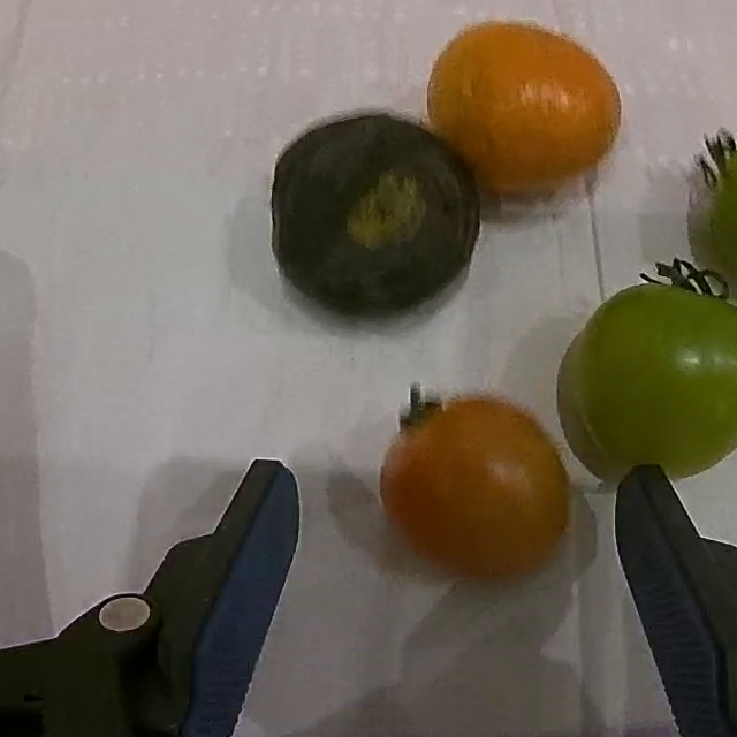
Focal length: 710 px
If you pan a magnifier upward starting at the photo's bottom edge, which of the orange tangerine at <522, 107> or the dark round fruit at <375, 226> does it pass over first?
the dark round fruit
Between saying the orange tangerine at <522, 107> is on the photo's right and saying it is on the photo's left, which is accurate, the second or the first?
the first
From the camera's viewpoint, would 'go right of the green tomato at <665, 379>' be a good hint for finding the orange-red tomato at <475, 485>?
no
Going from the top of the image toward the bottom, which do you get to later: the dark round fruit at <375, 226> or the green tomato at <665, 379>?
the green tomato
If you index the photo as a matrix with rows counted from the top, does the green tomato at <665, 379> sit in a later row than the orange tangerine at <522, 107>?
yes
